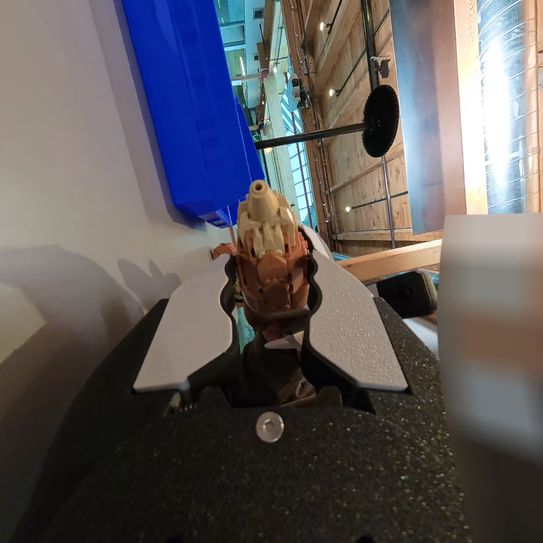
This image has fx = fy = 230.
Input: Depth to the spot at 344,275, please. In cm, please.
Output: Roughly 10.6 centimeters
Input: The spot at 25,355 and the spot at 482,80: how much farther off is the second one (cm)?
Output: Roughly 141.5 centimeters
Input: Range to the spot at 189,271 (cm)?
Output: Roughly 29.8 centimeters
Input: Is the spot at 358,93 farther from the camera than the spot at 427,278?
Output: Yes
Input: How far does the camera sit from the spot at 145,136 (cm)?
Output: Roughly 24.7 centimeters
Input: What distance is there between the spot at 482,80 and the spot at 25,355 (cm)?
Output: Roughly 241.7 centimeters
